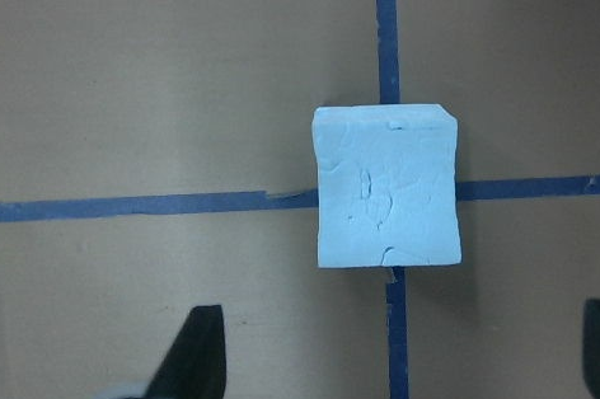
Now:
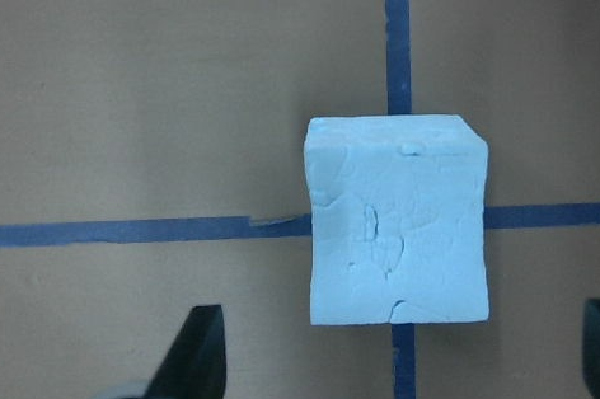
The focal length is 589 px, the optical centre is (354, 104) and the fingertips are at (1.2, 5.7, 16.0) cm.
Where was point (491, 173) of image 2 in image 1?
[464, 149]
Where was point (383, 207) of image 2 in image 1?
[375, 171]
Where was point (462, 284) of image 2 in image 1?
[439, 233]
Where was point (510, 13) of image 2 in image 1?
[480, 19]
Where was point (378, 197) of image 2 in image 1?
[371, 162]
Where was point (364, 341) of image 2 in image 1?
[362, 298]
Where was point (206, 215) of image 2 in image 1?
[230, 190]
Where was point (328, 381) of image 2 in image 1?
[332, 334]
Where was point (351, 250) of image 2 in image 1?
[350, 206]
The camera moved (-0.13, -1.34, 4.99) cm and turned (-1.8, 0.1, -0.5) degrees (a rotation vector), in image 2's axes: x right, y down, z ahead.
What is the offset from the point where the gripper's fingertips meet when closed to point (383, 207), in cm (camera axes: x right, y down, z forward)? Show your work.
Same point in image 1: (375, 171)
Lens distortion: small
Corrected for the turn = (375, 171) rotated by (1.8, -0.1, 0.5) degrees = (373, 152)
Disparity in y = 152 - 207 = -55 px
Pixels from centre = 152 - 104 = 48 px
Depth = (focal length * move down - pixels from centre * move ahead) / disparity = (589 * (-1.34) - 48 * 4.99) / (-55) = (-789.26 - 239.52) / (-55) = -1028.78 / (-55) = 18.7 cm
Right of the camera = (x - centre x) * depth / focal length = (383 - 354) * 18.7 / 589 = 0.9 cm
Down from the camera = (y - centre y) * depth / focal length = (207 - 104) * 18.7 / 589 = 3.3 cm
From the fingertips = (right, down, depth) - fingertips = (0.9, 3.3, 18.7) - (1.2, 5.7, 16.0) = (-0.3, -2.4, 2.7) cm
Would the fingertips close on that exact spot? no
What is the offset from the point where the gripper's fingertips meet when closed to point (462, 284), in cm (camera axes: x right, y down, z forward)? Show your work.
Same point in image 1: (439, 233)
Lens distortion: small
Corrected for the turn = (439, 233) rotated by (1.8, -0.1, 0.5) degrees = (436, 214)
Disparity in y = 214 - 284 = -70 px
Pixels from centre = 214 - 104 = 110 px
Depth = (focal length * move down - pixels from centre * move ahead) / disparity = (589 * (-1.34) - 110 * 4.99) / (-70) = (-789.26 - 548.9) / (-70) = -1338.16 / (-70) = 19.1 cm
Right of the camera = (x - centre x) * depth / focal length = (462 - 354) * 19.1 / 589 = 3.5 cm
Down from the camera = (y - centre y) * depth / focal length = (284 - 104) * 19.1 / 589 = 5.8 cm
From the fingertips = (right, down, depth) - fingertips = (3.5, 5.8, 19.1) - (1.2, 5.7, 16.0) = (2.3, 0.1, 3.1) cm
Would the fingertips close on that exact spot? no
